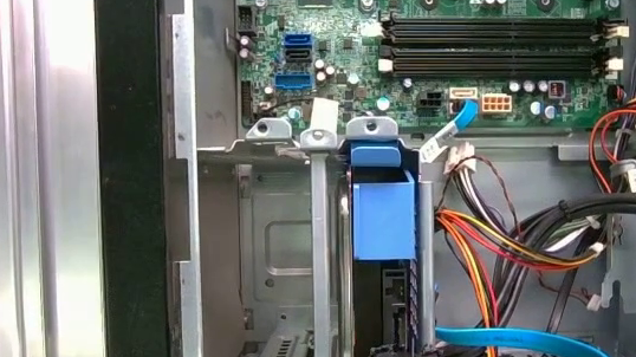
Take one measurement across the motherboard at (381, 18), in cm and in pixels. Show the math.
Real size ≈ 24.2 cm
Edges: (238, 18), (618, 18)
Size in the image = 618 - 238 = 380 px
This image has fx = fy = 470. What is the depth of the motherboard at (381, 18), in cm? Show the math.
Depth = focal length · real size / size in the image = 470 · 24.2 / 380 = 29.9 cm
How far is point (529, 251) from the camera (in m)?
0.24
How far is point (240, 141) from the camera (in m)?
0.16
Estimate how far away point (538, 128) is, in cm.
30.7
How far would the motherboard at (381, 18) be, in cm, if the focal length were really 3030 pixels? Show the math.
Depth = focal length · real size / size in the image = 3030 · 24.2 / 380 = 193.0 cm
